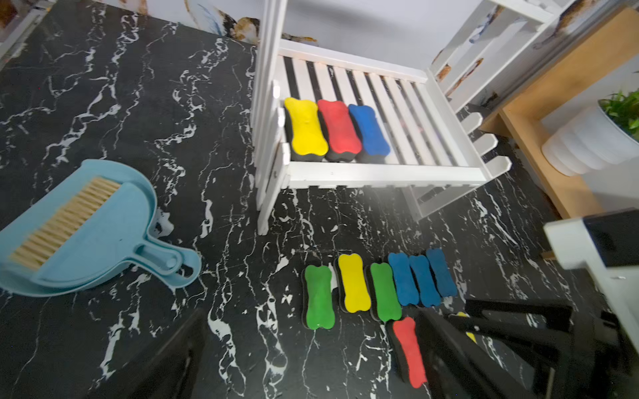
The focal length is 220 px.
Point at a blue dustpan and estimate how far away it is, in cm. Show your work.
Position in the image: (111, 243)
Endpoints: (93, 160), (101, 283)
Size in pixels = sqrt((101 - 93)^2 + (283 - 160)^2) = 123 px
Physical size: about 14.8 cm
Depth = focal length * physical size / size in pixels = 220 * 14.8 / 123 = 26.5 cm
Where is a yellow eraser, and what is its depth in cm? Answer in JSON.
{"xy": [351, 265], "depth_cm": 31.9}
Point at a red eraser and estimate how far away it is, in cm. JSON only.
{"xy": [344, 142], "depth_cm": 23.3}
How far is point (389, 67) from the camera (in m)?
0.34
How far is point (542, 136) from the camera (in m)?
0.58
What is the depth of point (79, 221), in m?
0.25
